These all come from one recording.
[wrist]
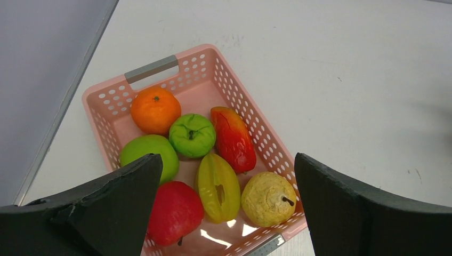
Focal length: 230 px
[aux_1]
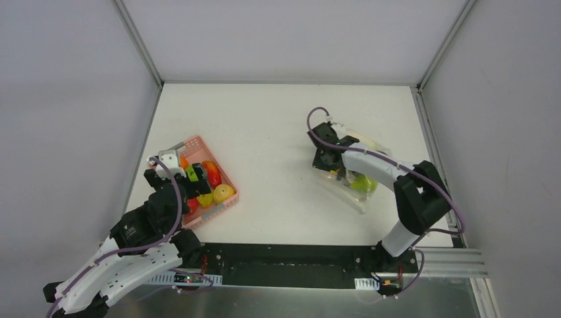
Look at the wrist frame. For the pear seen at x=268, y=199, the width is 0.071 m.
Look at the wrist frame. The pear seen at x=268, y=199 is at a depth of 0.273 m.
